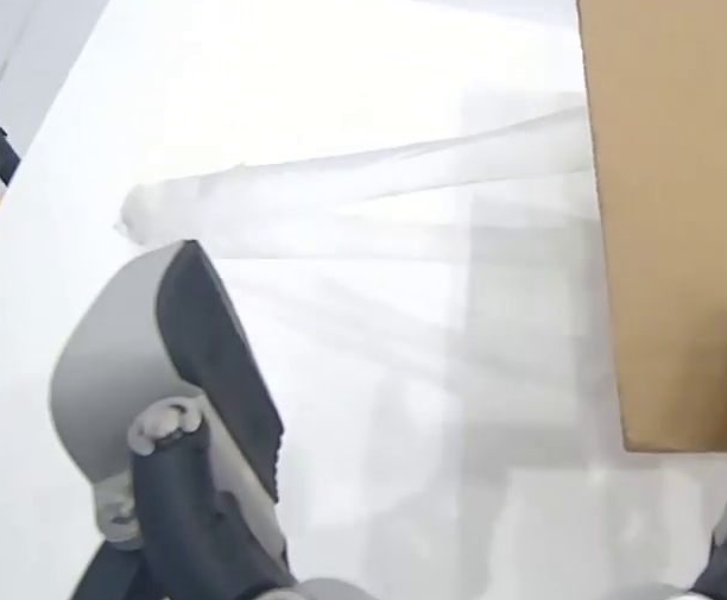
**Question:** What's the range from the camera to the spot at (655, 575) (m)?
**Answer:** About 0.219 meters

**Question:** Give me the range from the camera to the spot at (724, 163). Give it in m.
**Answer:** About 0.134 meters

**Question:** Need depth of the spot at (615, 468) from the camera. Give it in m.
**Answer:** About 0.237 meters

